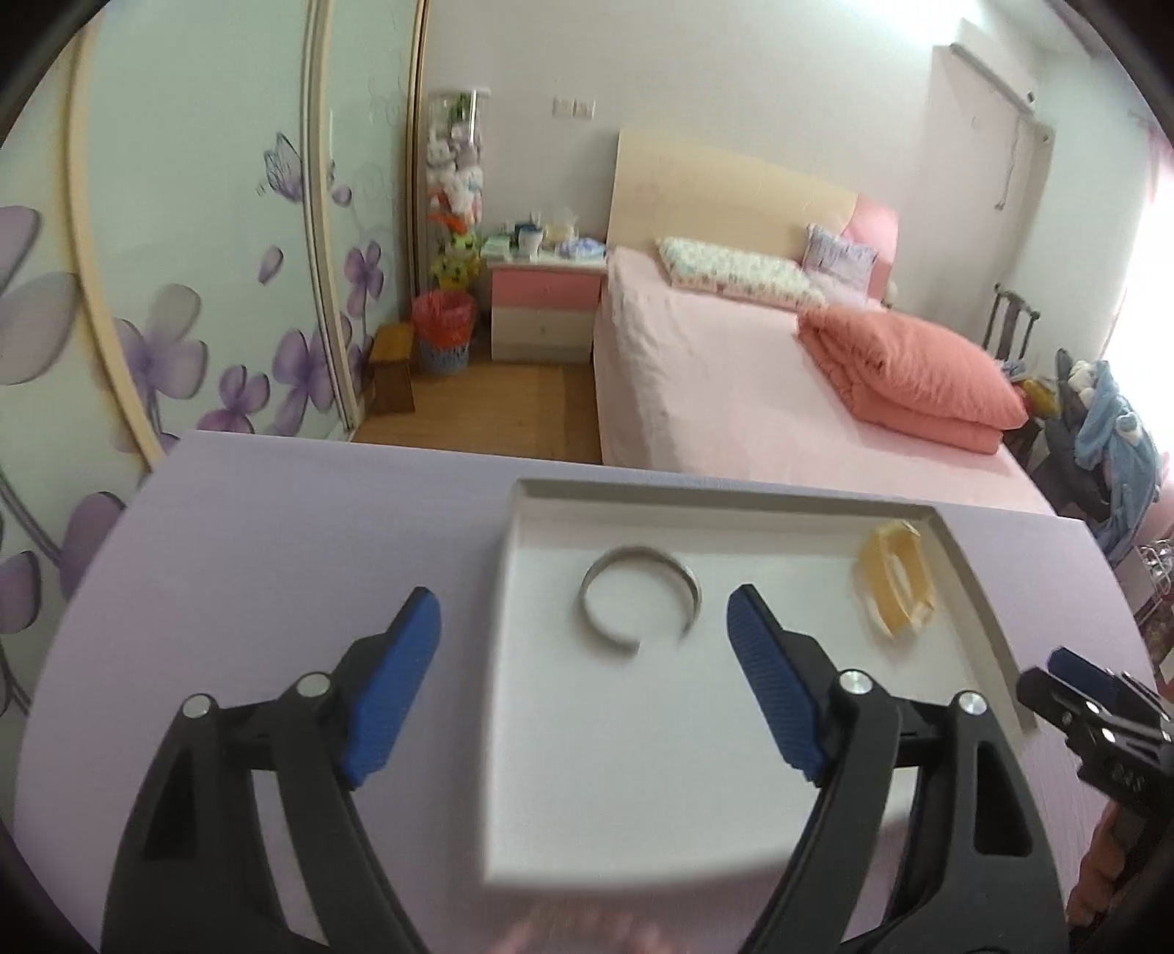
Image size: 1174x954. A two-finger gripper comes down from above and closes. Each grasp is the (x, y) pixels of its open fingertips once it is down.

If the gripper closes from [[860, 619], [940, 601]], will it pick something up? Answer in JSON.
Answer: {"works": true}

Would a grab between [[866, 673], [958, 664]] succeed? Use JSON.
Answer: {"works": false, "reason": "misses"}

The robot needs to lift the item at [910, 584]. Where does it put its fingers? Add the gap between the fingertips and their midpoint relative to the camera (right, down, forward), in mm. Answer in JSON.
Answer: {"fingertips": [[857, 545], [910, 645]], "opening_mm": 86, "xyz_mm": [202, 77, 250]}

